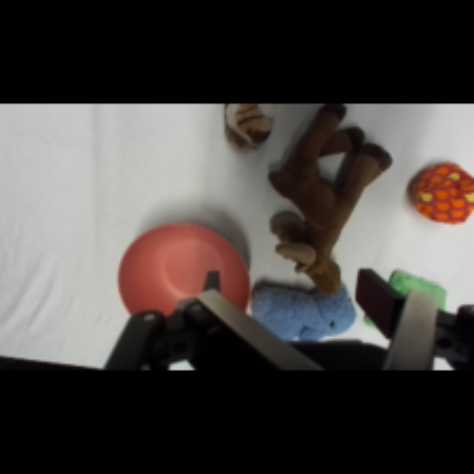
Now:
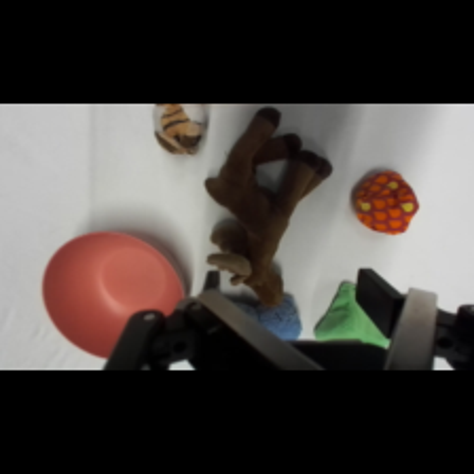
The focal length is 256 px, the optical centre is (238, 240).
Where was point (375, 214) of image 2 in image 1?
[437, 205]
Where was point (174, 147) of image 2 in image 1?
[247, 142]
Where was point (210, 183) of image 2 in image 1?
[275, 176]
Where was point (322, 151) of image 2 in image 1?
[383, 144]
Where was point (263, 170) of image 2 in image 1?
[322, 162]
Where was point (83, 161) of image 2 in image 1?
[152, 157]
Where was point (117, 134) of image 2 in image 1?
[185, 131]
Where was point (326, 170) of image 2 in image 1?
[387, 162]
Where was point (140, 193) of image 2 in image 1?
[204, 187]
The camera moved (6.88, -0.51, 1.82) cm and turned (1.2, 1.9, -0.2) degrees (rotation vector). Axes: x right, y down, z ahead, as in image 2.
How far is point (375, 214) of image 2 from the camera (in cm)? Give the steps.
In image 1: (437, 205)
Lens distortion: small
With the camera's turn undone = (437, 205) rotated by (-1.2, -1.9, 0.2) degrees = (423, 212)
Shift in x = 423 − 375 = 48 px
Pixels from centre = 423 − 238 = 185 px
Depth = (focal length × move right − pixels from centre × move ahead) / shift = (256 × 6.88 − 185 × 1.82) / 48 = (1761.28 − 336.7) / 48 = 1424.58 / 48 = 29.7 cm
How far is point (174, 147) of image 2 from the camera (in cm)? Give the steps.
In image 1: (247, 142)
Lens distortion: small
With the camera's turn undone = (247, 142) rotated by (-1.2, -1.9, 0.2) degrees = (239, 148)
Shift in x = 239 − 174 = 65 px
Pixels from centre = 239 − 238 = 1 px
Depth = (focal length × move right − pixels from centre × move ahead) / shift = (256 × 6.88 − 1 × 1.82) / 65 = (1761.28 − 1.82) / 65 = 1759.46 / 65 = 27.1 cm
